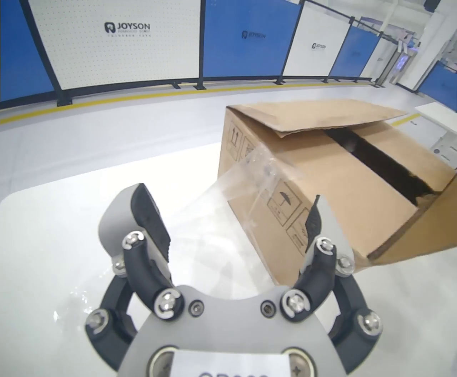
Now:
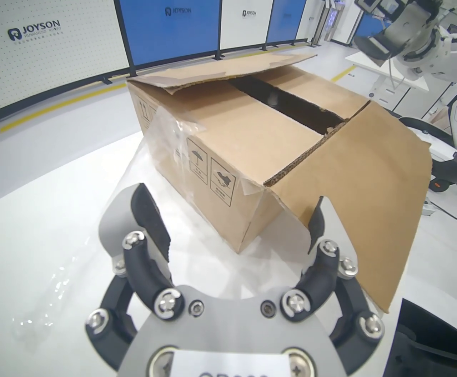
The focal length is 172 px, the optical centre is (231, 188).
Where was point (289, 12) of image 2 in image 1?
[358, 50]
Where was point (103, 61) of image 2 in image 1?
[178, 68]
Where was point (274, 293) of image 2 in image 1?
on the gripper
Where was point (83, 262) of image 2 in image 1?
hidden
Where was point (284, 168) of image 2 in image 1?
[385, 242]
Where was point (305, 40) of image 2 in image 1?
[369, 79]
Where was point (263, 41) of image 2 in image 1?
[326, 74]
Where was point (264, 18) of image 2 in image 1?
[332, 52]
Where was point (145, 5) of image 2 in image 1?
[225, 26]
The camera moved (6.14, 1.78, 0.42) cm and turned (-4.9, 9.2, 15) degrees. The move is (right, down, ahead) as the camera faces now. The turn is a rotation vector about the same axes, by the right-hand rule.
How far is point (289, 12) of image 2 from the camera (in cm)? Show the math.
In image 1: (358, 50)
Lens distortion: too large to triangulate
Estimated depth ≈ 329.9 cm
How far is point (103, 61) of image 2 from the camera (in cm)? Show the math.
In image 1: (178, 68)
Lens distortion: too large to triangulate
Estimated depth ≈ 167.1 cm
